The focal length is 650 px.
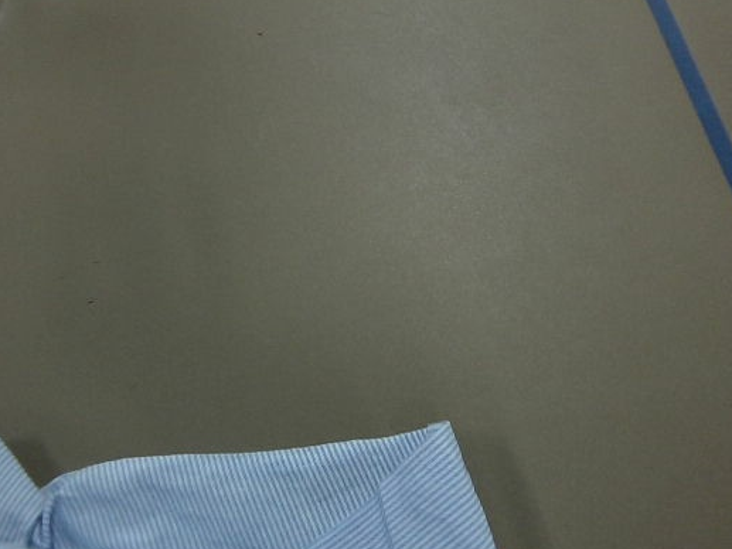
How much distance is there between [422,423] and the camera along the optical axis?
0.292 m

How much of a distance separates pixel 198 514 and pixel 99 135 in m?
0.207

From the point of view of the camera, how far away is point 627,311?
0.992 feet

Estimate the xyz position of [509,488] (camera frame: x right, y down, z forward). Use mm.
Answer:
(62, 93, 280)

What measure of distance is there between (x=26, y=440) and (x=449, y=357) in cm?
20.1

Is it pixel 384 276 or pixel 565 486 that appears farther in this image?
pixel 384 276

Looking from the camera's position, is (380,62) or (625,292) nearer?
(625,292)

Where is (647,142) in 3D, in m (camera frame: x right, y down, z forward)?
(0.141, -0.066, 0.331)

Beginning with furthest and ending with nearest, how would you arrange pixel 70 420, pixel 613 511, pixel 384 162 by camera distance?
pixel 384 162
pixel 70 420
pixel 613 511

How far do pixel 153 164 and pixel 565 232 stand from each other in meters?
0.214

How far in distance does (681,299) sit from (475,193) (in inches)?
4.25

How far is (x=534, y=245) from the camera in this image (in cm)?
31.7

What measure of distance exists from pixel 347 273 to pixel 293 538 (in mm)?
123

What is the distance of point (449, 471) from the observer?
10.85 inches

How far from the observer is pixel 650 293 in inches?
11.99

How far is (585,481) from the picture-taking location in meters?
0.279

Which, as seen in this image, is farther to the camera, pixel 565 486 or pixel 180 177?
pixel 180 177

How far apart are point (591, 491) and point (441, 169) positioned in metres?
0.167

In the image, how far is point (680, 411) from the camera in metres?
0.286

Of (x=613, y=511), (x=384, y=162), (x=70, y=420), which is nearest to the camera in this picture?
(x=613, y=511)

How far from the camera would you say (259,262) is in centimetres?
32.4

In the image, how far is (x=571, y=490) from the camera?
27.8 centimetres

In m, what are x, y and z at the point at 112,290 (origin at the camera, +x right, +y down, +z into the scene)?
(-0.126, 0.008, 0.324)
